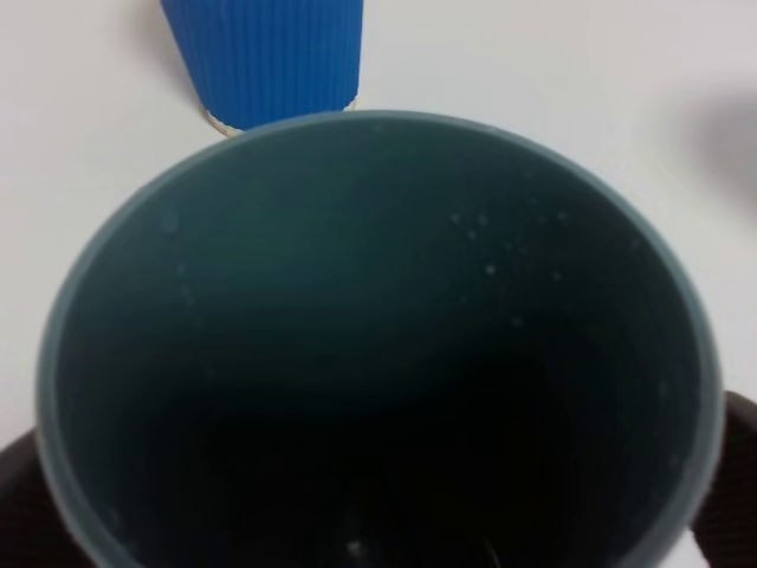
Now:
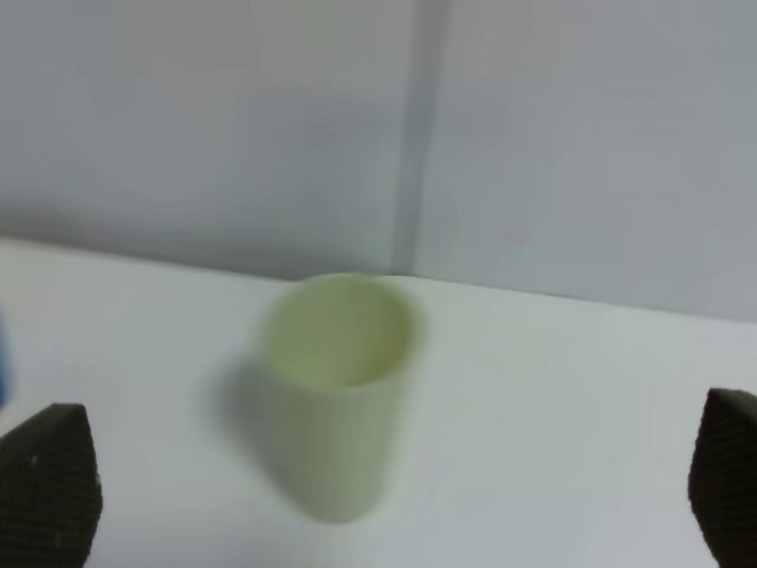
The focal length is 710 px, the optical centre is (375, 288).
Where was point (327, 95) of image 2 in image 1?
out of view
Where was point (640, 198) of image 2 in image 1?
out of view
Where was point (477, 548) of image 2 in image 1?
out of view
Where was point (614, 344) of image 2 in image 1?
out of view
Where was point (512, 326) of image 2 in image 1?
out of view
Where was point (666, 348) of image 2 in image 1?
out of view
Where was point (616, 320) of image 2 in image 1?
out of view
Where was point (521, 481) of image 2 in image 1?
out of view
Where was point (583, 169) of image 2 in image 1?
out of view
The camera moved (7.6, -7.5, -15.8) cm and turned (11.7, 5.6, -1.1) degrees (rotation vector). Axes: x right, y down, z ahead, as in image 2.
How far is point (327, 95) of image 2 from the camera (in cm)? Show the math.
In image 1: out of view, so can't triangulate
Depth ≈ 45.8 cm
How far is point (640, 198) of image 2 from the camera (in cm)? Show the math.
In image 1: out of view, so can't triangulate
Depth ≈ 43.2 cm
